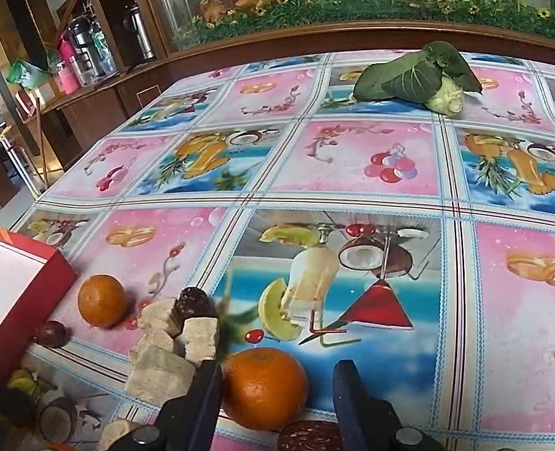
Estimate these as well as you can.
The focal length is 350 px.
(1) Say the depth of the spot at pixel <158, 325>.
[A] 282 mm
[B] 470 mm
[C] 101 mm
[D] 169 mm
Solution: D
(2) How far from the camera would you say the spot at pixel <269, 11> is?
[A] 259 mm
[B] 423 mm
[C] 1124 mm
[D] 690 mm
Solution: C
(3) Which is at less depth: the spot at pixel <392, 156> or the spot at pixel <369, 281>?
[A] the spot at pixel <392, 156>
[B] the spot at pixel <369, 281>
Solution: B
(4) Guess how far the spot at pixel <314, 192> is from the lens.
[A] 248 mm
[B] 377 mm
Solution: A
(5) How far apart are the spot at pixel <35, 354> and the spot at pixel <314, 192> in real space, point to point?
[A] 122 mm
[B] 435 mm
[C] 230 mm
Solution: C
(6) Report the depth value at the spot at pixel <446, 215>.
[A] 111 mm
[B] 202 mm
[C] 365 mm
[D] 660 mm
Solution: B
